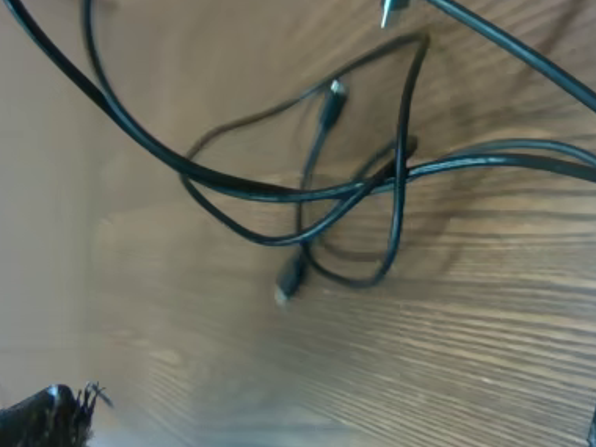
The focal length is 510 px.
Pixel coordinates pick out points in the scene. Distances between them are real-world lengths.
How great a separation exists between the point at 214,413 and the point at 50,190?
62.4 centimetres

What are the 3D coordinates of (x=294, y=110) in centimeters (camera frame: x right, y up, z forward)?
(-0.2, 8.5, 38.5)

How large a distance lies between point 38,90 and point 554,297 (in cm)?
93.7

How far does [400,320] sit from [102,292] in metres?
0.669

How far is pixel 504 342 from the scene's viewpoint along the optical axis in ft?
0.711

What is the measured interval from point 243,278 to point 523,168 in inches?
10.50

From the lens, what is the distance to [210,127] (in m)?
0.516

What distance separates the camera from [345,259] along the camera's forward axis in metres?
0.316

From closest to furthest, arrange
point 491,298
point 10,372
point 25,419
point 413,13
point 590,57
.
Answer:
point 25,419 → point 590,57 → point 491,298 → point 413,13 → point 10,372

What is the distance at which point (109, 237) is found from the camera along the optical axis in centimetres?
83.2

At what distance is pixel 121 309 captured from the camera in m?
0.737

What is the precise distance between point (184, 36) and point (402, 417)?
50.5cm

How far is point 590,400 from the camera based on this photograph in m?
0.183

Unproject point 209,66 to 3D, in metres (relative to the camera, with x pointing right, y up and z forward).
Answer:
(-0.089, 0.161, 0.534)

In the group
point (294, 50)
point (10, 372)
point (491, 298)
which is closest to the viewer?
point (491, 298)

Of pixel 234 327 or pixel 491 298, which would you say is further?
pixel 234 327

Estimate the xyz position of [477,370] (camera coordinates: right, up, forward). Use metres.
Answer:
(0.083, -0.068, 0.228)

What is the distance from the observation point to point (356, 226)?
310 mm

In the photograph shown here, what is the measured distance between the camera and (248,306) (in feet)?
1.379

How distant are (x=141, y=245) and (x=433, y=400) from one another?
0.508 meters

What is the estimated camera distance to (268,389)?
381mm

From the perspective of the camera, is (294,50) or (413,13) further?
(294,50)

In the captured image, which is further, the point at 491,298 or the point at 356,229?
the point at 356,229
